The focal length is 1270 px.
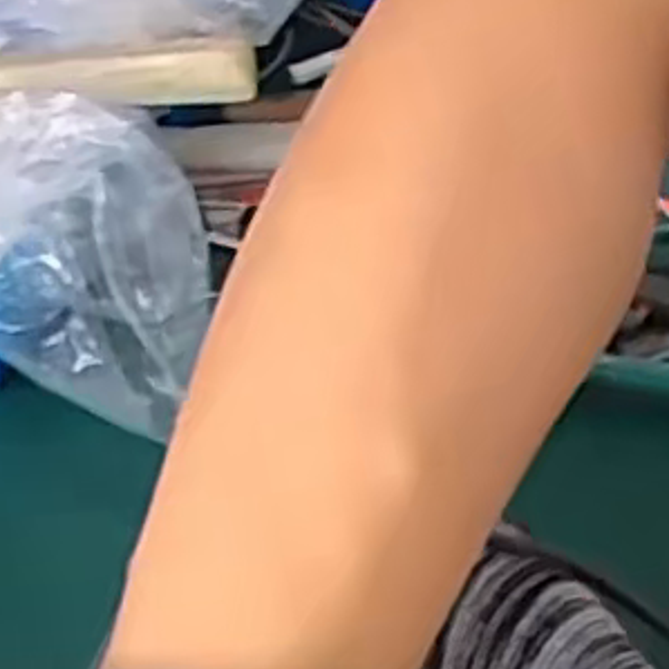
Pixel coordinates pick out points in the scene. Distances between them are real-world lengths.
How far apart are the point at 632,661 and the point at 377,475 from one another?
0.20 m

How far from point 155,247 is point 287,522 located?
0.47 meters

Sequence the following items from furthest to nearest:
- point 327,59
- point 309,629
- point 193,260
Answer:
1. point 327,59
2. point 193,260
3. point 309,629

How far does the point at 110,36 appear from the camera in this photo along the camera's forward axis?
69.9cm

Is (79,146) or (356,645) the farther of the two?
(79,146)

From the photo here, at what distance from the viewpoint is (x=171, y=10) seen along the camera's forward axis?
2.268ft

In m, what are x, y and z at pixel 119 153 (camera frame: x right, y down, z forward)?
(-0.107, -0.091, 0.627)

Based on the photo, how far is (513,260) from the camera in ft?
0.66

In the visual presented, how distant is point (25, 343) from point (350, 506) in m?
0.42

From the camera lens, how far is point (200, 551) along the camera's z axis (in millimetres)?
178

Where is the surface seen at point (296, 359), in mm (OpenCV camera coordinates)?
(-6, 4, 188)

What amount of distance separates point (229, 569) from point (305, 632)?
1.4cm

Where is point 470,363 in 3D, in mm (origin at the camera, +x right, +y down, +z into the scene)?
(21, 4, 192)

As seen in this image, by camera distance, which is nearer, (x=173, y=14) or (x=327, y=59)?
(x=173, y=14)

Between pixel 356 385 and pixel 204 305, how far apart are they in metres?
0.46

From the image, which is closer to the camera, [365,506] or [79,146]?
[365,506]

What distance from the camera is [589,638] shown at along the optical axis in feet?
1.16

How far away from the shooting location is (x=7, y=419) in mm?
659

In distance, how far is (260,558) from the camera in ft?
0.57

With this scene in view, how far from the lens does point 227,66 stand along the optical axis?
666 millimetres

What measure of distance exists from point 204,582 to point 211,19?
1.862ft

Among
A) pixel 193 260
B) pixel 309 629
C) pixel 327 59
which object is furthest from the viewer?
pixel 327 59

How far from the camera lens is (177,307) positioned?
0.63m
